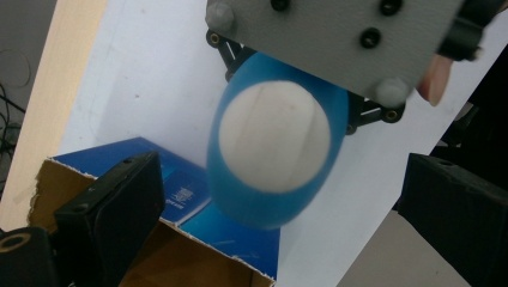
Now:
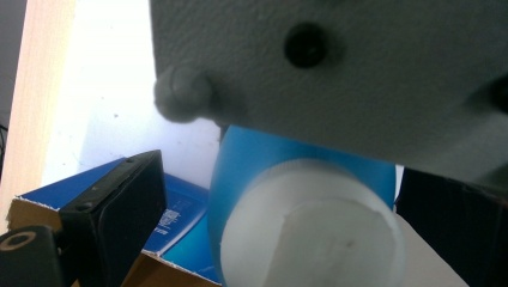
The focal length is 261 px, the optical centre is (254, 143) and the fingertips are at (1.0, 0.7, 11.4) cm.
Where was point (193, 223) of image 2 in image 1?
[205, 203]
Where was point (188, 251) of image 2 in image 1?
[203, 226]
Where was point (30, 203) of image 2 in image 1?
[60, 166]
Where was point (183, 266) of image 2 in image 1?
[199, 237]
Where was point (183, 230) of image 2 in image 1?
[197, 207]
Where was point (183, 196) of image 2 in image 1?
[196, 179]
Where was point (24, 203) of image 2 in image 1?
[54, 165]
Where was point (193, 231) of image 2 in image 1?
[206, 209]
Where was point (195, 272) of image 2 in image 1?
[210, 244]
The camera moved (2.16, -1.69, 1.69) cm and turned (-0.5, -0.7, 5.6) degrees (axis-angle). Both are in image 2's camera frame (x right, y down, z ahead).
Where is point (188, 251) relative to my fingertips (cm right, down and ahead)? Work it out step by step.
Match in image 1: (203, 226)
Lens distortion: small
Without the rotation = (203, 226) rotated by (0.5, 0.7, -5.6) degrees = (215, 228)
Shift in x = 215 - 188 = 27 px
Pixels from centre = 215 - 254 = -39 px
Depth = (focal length · move right - pixels from centre · move ahead) / shift = (261 · 2.16 - (-39) · 1.69) / 27 = (563.76 - (-65.91)) / 27 = 629.67 / 27 = 23.3 cm
Right of the camera = (x - centre x) · depth / focal length = (188 - 254) · 23.3 / 261 = -5.9 cm
Down from the camera = (y - centre y) · depth / focal length = (251 - 143) · 23.3 / 261 = 9.6 cm
From the fingertips = (right, down, depth) - fingertips = (-5.9, 9.6, 23.3) - (1.0, 0.7, 11.4) = (-6.9, 8.9, 11.9) cm
Between the fingers? no
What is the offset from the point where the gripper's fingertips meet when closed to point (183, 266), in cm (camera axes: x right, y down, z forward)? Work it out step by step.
Match in image 1: (199, 237)
Lens distortion: small
Without the rotation = (199, 237) rotated by (0.5, 0.7, -5.6) degrees = (212, 239)
Shift in x = 212 - 183 = 29 px
Pixels from centre = 212 - 254 = -42 px
Depth = (focal length · move right - pixels from centre · move ahead) / shift = (261 · 2.16 - (-42) · 1.69) / 29 = (563.76 - (-70.98)) / 29 = 634.74 / 29 = 21.9 cm
Right of the camera = (x - centre x) · depth / focal length = (183 - 254) · 21.9 / 261 = -6.0 cm
Down from the camera = (y - centre y) · depth / focal length = (266 - 143) · 21.9 / 261 = 10.3 cm
From the fingertips = (right, down, depth) - fingertips = (-6.0, 10.3, 21.9) - (1.0, 0.7, 11.4) = (-7.0, 9.6, 10.5) cm
Between the fingers? no
